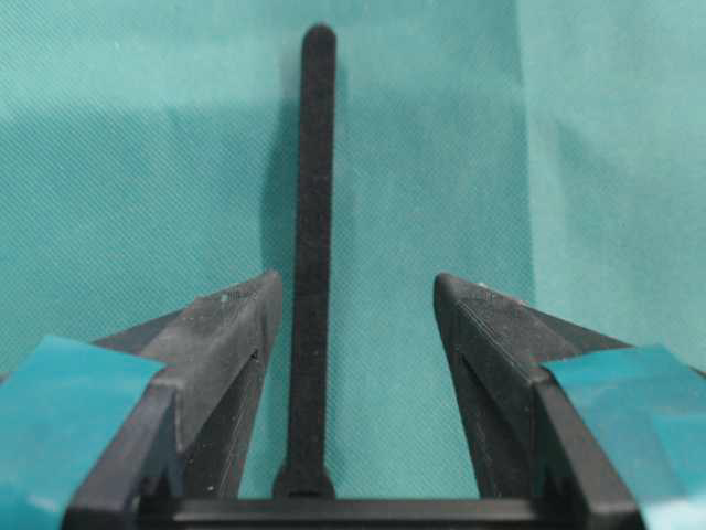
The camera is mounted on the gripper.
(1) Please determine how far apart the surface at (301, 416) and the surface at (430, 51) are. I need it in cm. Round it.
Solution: 13 centimeters
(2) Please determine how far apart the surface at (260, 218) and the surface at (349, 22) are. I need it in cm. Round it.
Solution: 7 centimeters
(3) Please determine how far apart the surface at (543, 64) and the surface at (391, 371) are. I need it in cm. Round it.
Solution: 12 centimeters
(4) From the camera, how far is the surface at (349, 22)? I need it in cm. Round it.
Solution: 24 centimeters
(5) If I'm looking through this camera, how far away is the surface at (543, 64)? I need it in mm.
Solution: 239 millimeters
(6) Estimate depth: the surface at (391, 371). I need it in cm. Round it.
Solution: 22 centimeters
